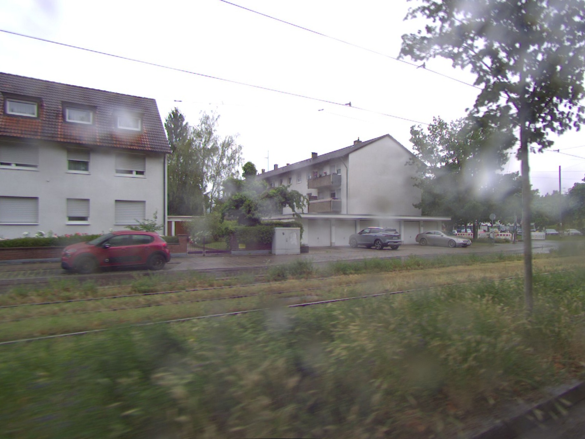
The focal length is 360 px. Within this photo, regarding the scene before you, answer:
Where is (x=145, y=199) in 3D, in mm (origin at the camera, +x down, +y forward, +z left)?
(-1185, 22443, 9283)

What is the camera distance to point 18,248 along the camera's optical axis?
15.1 metres

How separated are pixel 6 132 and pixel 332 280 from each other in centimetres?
1885

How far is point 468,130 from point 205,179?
37452 millimetres

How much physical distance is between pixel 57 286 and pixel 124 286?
153 cm

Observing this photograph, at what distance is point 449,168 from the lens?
38267 mm

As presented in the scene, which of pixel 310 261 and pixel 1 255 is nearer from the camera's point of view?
pixel 310 261

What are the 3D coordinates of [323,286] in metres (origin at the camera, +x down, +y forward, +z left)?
(1.65, 9.26, -0.78)

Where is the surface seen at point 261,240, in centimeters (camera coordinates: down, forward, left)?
(117, 2122, 181)

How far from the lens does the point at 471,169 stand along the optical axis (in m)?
39.9

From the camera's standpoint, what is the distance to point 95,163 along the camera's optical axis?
20977 millimetres

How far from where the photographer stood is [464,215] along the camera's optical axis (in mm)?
38668

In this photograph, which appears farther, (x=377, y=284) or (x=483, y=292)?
(x=377, y=284)

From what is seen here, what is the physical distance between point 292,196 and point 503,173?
2630cm

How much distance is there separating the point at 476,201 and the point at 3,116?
119 ft

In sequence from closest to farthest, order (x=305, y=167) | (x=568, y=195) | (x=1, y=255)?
(x=1, y=255)
(x=305, y=167)
(x=568, y=195)

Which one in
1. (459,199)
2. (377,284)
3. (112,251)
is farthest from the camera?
(459,199)

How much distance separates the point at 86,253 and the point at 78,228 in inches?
335

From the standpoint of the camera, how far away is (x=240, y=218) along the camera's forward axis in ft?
76.3

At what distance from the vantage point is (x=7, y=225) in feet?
61.5

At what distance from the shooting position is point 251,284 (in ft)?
31.5

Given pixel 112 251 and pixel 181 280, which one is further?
pixel 112 251

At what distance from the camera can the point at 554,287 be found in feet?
21.9
